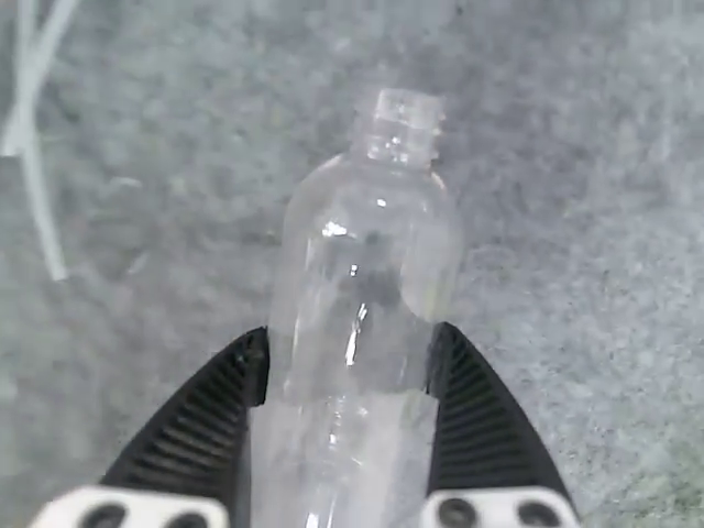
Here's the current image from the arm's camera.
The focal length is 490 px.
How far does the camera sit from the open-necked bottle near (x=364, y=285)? I'd say 13.8 centimeters.
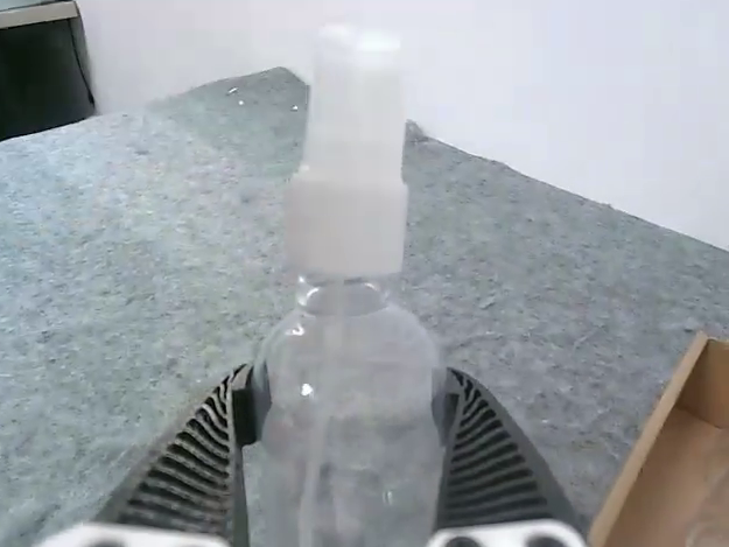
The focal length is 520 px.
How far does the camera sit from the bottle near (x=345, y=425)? I'd say 12.3 centimeters.
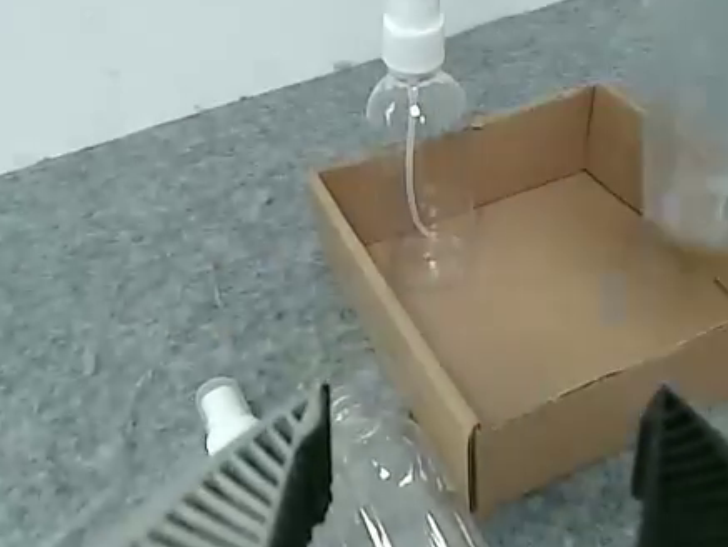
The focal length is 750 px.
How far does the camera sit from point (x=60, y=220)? I'd say 49.8 centimeters.
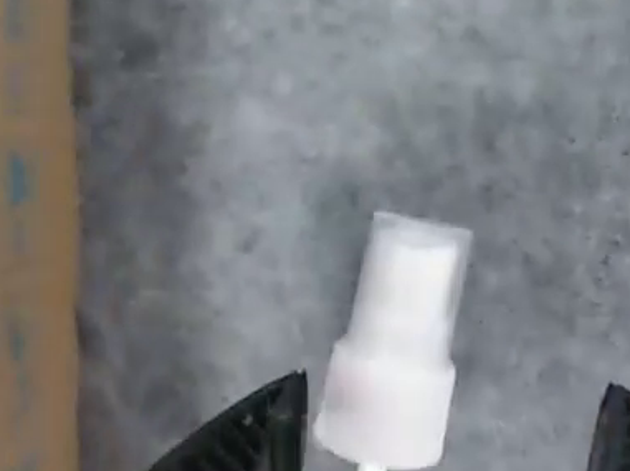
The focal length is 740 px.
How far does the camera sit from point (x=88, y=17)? I'd say 13.8 centimeters.
